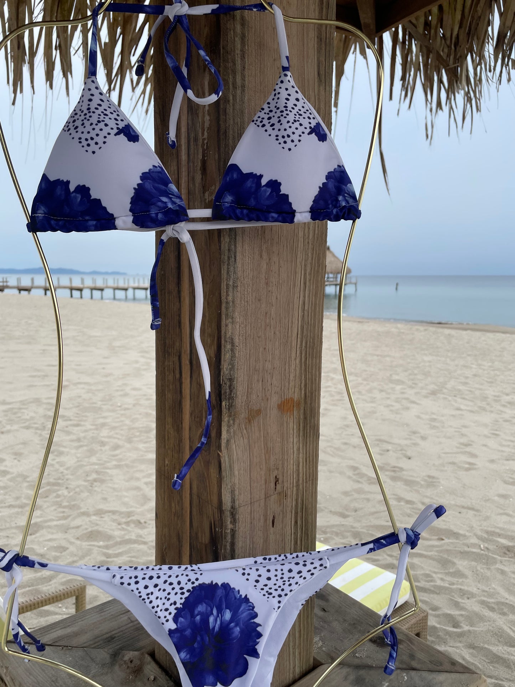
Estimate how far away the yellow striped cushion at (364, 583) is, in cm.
189.0
